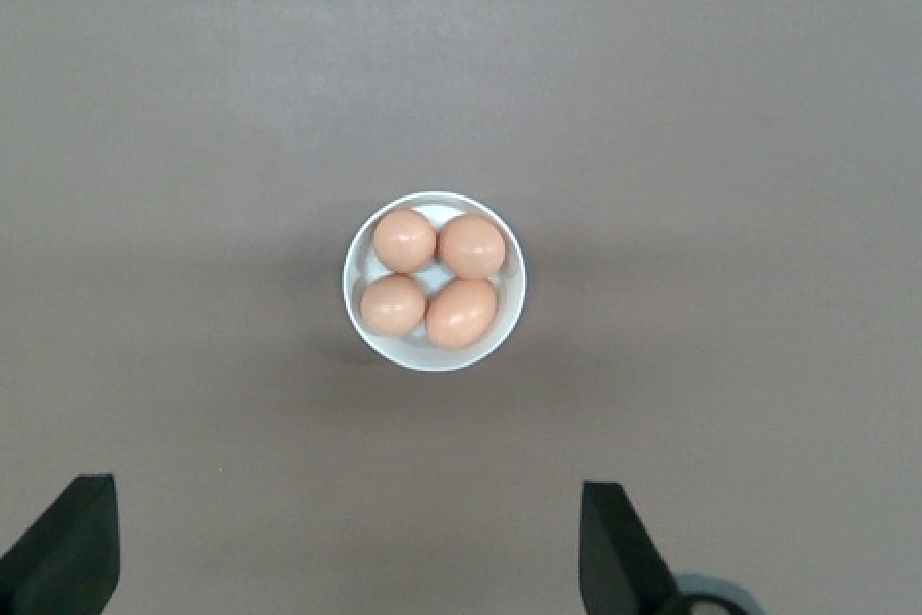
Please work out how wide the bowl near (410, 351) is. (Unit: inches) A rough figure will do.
roughly 5 in

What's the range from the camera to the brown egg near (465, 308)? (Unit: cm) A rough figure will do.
roughly 51 cm

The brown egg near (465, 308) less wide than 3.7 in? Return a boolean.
true

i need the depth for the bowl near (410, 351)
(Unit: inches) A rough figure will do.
roughly 21 in

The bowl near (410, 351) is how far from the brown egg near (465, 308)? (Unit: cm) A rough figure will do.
roughly 5 cm

